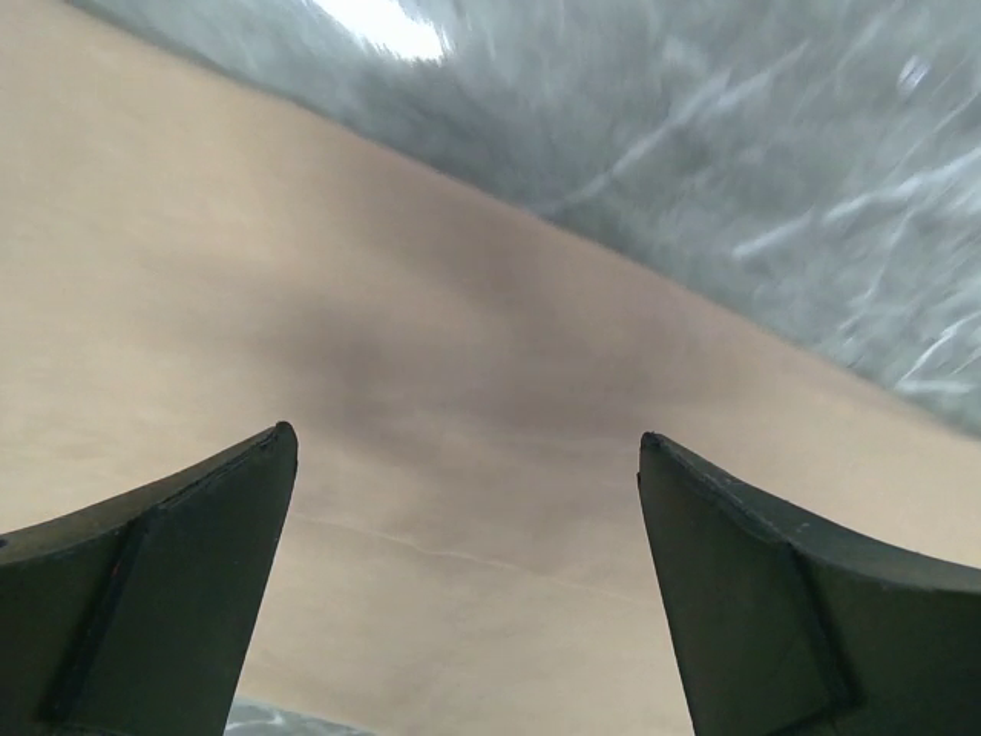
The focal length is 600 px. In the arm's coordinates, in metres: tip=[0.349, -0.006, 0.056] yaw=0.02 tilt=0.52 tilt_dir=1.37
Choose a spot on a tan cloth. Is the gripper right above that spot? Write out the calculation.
Tan cloth: pixel (223, 267)
Where the gripper would land: (453, 376)
Gap right in the image ≈ -0.065 m
Gap up in the image ≈ 0.036 m
Image right, in the arm's axes = (cos(yaw), sin(yaw)) = (cos(0.02), sin(0.02)) = (1.000, 0.020)
Image up, in the arm's axes = (-sin(yaw), cos(yaw)) = (-0.020, 1.000)
Move = gap right · image right + gap up · image up = -0.065 · (1.000, 0.020) + 0.036 · (-0.020, 1.000) = (-0.066, 0.035) m
New position = tip + move = (0.349, -0.006) + (-0.066, 0.035) = (0.283, 0.029) m
Distance to move = √((-0.066)² + 0.035²) = 0.075 m
Lined up (within 0.02 m)? 0.075 ≥ 0.02, so no
